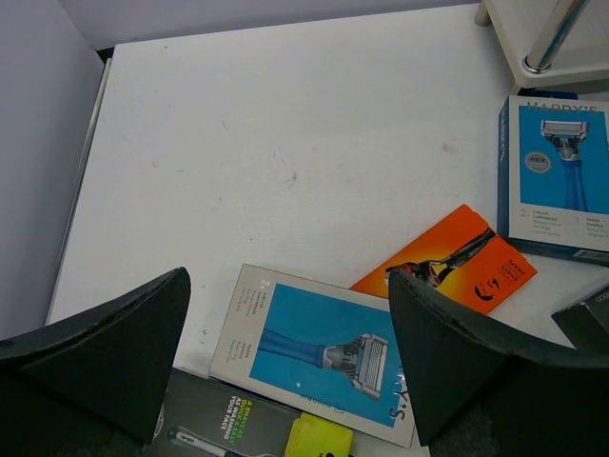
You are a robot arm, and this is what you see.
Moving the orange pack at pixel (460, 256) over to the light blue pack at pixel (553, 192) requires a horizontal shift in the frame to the right.
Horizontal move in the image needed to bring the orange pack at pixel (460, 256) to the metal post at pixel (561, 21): right.
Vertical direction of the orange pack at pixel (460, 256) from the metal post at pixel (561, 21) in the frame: down
